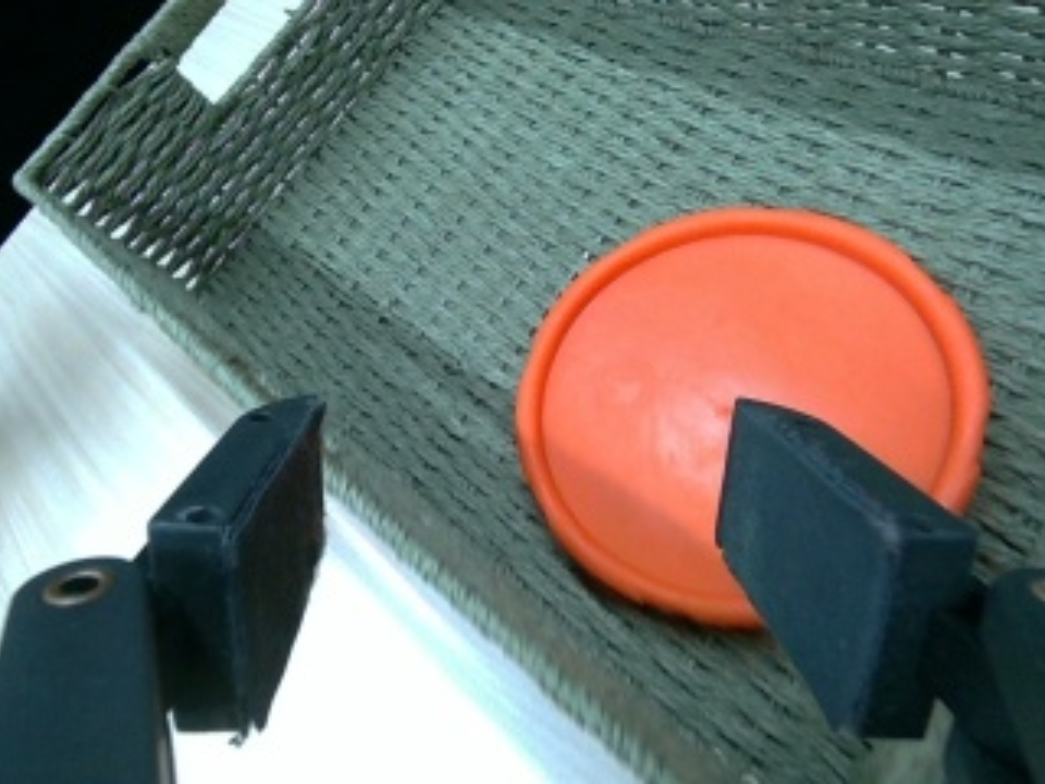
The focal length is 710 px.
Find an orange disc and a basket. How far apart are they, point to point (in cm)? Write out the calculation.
Orange disc: at (769, 305), depth ≈ 25.6 cm
Basket: at (351, 220), depth ≈ 37.9 cm
Difference in the image plane ≈ 17.9 cm
Depth difference = 37.9 − 25.6 = 12.3 cm
Straight-line distance = √(difference in the image plane² + depth difference²) = √(17.9² + 12.3²) = 21.7 cm
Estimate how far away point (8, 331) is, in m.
0.490
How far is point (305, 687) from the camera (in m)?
0.298
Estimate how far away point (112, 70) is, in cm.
31.5
